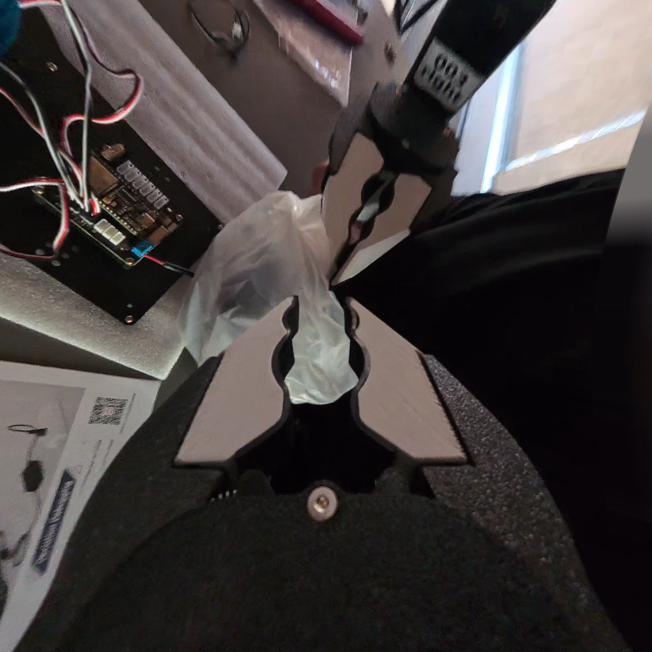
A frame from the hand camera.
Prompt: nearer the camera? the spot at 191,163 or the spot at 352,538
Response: The spot at 352,538 is nearer.

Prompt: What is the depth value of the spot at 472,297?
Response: Approximately 29.1 centimeters.

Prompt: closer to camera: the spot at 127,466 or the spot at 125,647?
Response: The spot at 125,647 is nearer.

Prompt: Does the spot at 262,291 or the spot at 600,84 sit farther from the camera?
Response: The spot at 600,84 is the farther one.

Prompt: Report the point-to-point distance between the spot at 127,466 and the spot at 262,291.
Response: Approximately 11.6 centimeters.

